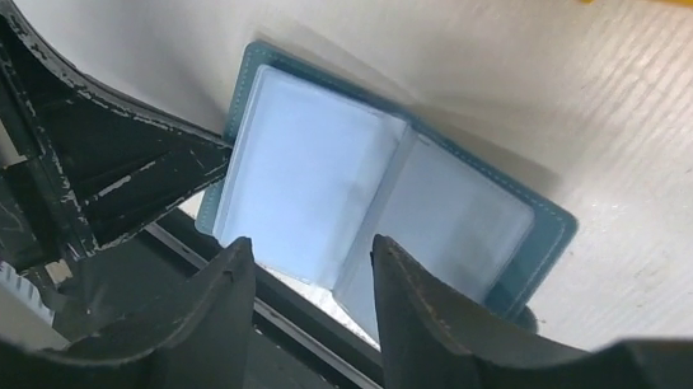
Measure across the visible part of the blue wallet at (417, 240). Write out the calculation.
Physical span ≈ 15.0 cm
Opposite edges: (228, 123), (523, 306)
Span in the image = √((523 - 228)² + (306 - 123)²) = 347 px
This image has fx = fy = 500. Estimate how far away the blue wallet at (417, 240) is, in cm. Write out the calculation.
Distance from the camera = focal length · physical span / span in the image = 500 · 15.0 / 347 = 21.6 cm
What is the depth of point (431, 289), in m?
0.100
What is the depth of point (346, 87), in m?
0.216
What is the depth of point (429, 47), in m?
0.199
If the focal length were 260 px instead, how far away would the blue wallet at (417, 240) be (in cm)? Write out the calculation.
Distance from the camera = focal length · physical span / span in the image = 260 · 15.0 / 347 = 11.2 cm
